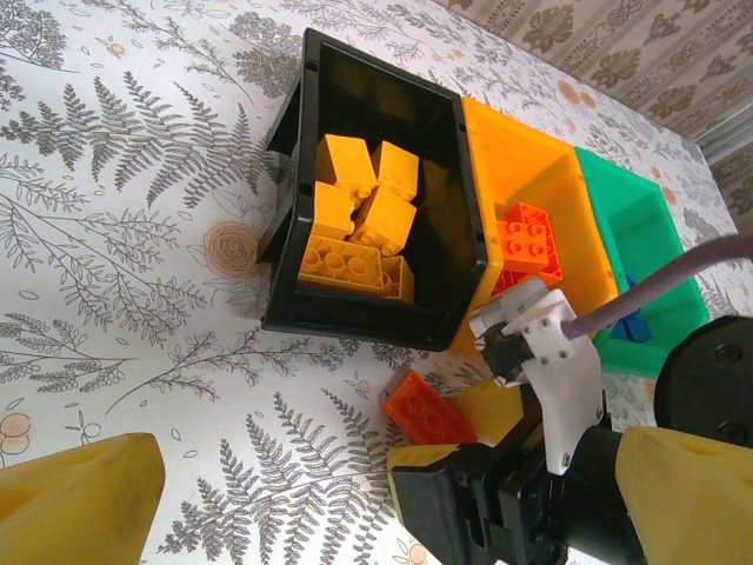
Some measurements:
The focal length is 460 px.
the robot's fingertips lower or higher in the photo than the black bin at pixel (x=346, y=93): lower
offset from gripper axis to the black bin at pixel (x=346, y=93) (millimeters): left 26, then up 52
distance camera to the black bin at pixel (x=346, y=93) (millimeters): 316
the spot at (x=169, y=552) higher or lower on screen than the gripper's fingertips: lower
